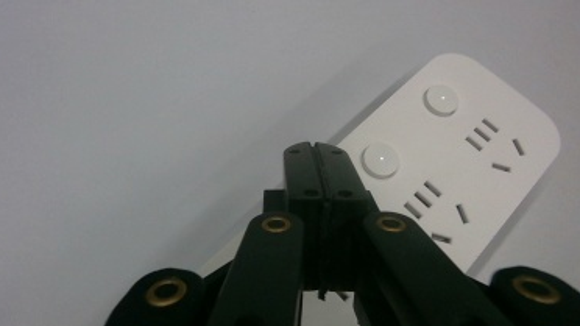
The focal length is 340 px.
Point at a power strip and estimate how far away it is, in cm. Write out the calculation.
Pixel: (452, 150)
Opposite edges: (386, 101), (518, 204)
Size in the image = √((518 - 386)² + (204 - 101)²) = 167 px
True size ≈ 6.7 cm
Depth = focal length · true size / size in the image = 340 · 6.7 / 167 = 13.6 cm
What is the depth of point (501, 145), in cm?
14.2
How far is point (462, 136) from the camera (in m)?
0.143
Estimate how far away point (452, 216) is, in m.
0.130
